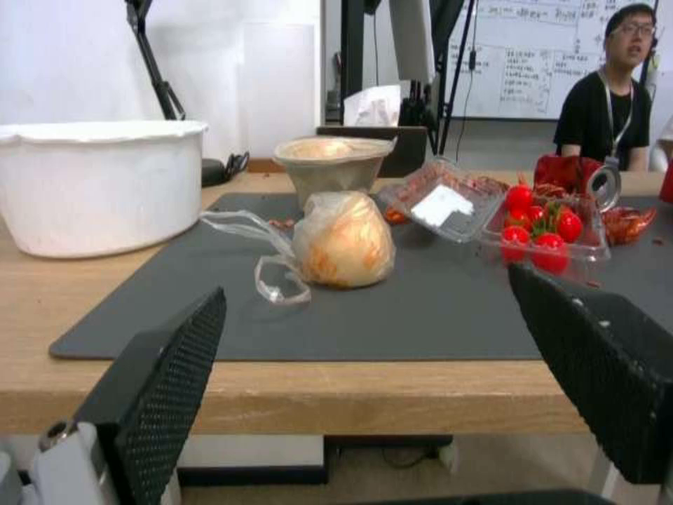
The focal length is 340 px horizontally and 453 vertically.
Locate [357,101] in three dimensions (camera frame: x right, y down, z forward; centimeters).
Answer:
(5.0, -25.2, 73.7)

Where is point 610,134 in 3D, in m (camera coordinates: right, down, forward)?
(1.433, -0.478, 1.748)

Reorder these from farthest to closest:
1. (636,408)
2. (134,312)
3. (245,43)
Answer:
(245,43) → (134,312) → (636,408)

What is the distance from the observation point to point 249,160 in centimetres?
76.3

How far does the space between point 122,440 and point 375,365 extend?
0.157 m

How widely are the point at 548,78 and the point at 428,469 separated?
2320 millimetres

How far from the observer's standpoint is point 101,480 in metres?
0.062

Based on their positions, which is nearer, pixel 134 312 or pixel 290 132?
pixel 134 312

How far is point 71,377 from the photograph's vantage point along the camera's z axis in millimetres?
197

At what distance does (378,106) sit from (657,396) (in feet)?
2.347

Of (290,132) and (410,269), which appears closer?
(410,269)

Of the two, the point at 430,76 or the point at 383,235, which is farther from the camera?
the point at 430,76

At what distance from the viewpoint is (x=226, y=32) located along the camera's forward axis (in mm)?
739

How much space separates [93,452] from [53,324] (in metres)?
0.243

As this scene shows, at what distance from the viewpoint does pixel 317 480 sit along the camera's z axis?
1083mm

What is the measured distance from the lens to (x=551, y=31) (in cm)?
233.4

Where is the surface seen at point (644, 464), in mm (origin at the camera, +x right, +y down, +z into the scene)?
(63, 31, 68)

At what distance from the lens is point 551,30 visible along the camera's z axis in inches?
91.90

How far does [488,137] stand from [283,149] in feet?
8.519

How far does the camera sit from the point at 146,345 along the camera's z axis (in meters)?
0.085

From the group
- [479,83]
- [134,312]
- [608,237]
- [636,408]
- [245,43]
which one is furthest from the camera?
[479,83]

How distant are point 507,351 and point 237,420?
0.552 feet

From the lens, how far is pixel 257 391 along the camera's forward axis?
0.616ft
